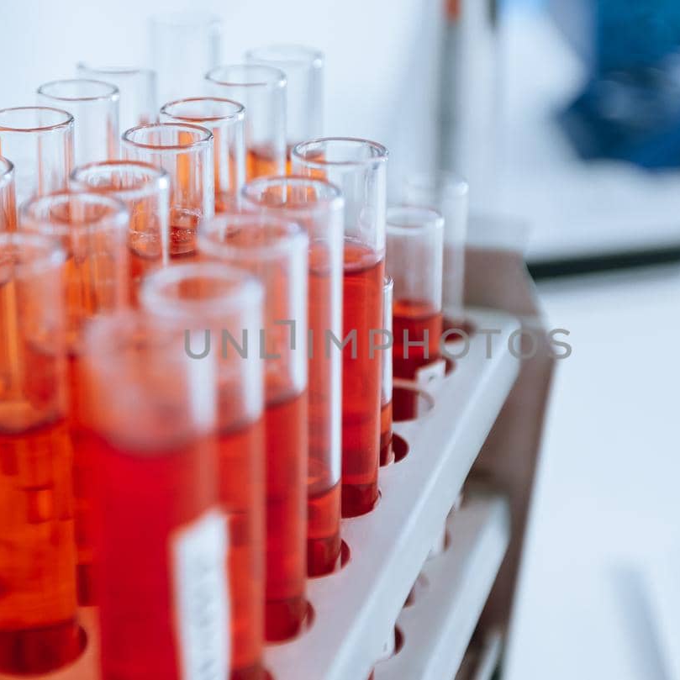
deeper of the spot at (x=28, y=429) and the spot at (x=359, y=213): spot at (x=359, y=213)
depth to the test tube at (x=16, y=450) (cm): 27.6
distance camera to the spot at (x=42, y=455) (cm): 27.9
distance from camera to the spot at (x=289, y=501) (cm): 28.8
